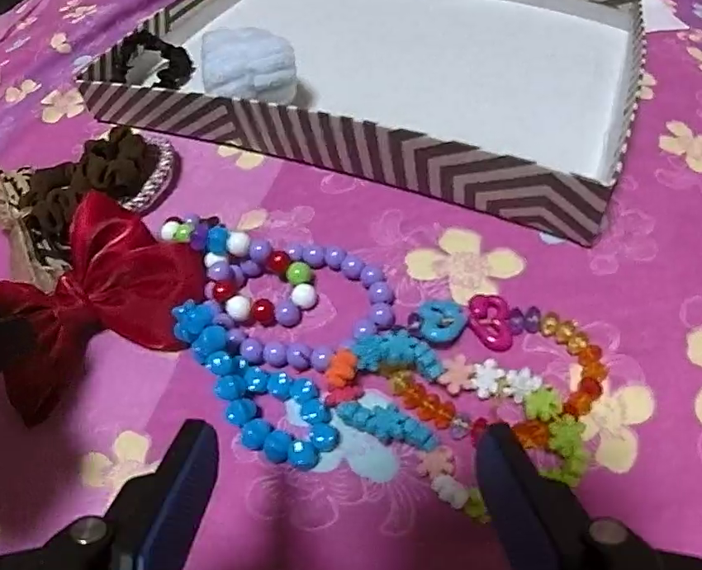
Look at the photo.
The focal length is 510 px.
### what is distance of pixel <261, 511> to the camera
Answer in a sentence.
Pixel <261, 511> has a depth from the camera of 0.155m.

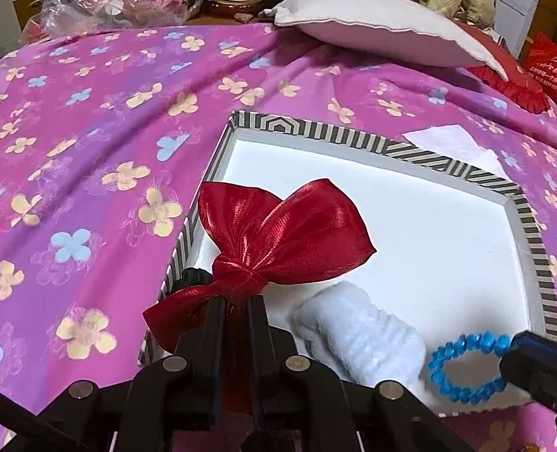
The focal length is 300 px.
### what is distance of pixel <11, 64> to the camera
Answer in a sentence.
Pixel <11, 64> has a depth from the camera of 0.355m.

